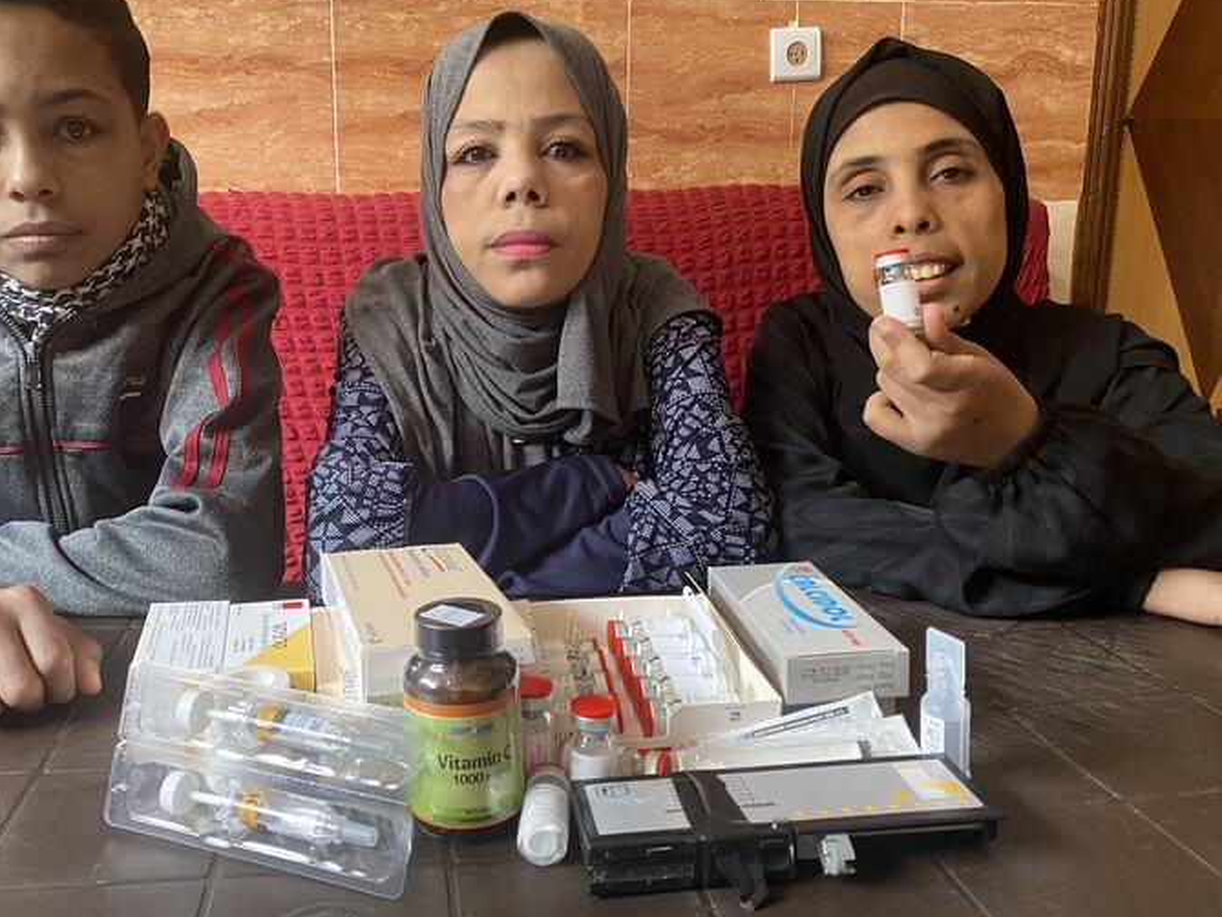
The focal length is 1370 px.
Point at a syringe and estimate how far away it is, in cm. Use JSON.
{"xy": [262, 810], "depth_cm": 67.8}
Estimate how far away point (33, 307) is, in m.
1.059
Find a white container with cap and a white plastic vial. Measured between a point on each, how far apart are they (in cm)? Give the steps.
White container with cap: at (545, 817), depth ≈ 65.8 cm
White plastic vial: at (945, 700), depth ≈ 72.1 cm
Difference in the image plane ≈ 21.8 cm
Depth difference = 72.1 - 65.8 = 6.3 cm
Total distance = sqrt(difference in the image plane^2 + depth difference^2) = sqrt(21.8^2 + 6.3^2) = 22.7 cm
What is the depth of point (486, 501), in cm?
107.0
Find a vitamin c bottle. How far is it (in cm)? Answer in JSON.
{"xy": [464, 720], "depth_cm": 65.6}
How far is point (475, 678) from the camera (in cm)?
66.4
